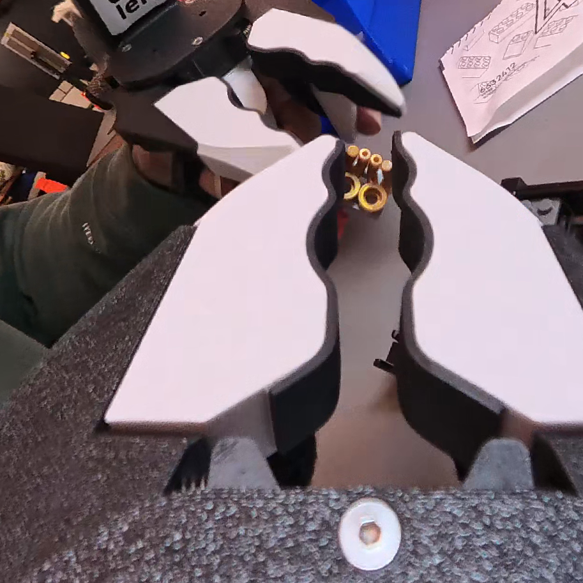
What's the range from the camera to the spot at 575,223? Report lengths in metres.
0.164 m
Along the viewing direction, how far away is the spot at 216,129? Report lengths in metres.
0.194 m
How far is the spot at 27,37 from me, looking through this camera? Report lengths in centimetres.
262.6 cm
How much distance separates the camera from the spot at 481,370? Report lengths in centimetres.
7.1 cm
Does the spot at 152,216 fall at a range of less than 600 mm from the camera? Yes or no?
yes
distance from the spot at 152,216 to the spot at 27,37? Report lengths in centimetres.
289.5 cm
